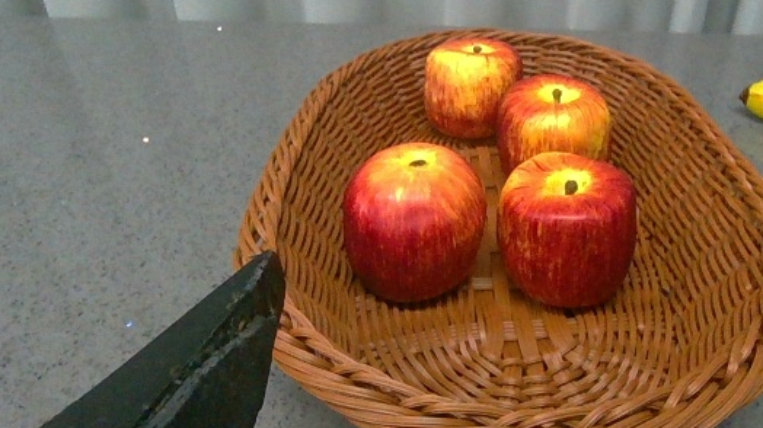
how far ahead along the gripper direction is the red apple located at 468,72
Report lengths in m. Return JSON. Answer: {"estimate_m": 0.272}
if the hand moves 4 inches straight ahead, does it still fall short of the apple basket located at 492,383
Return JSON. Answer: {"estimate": false}
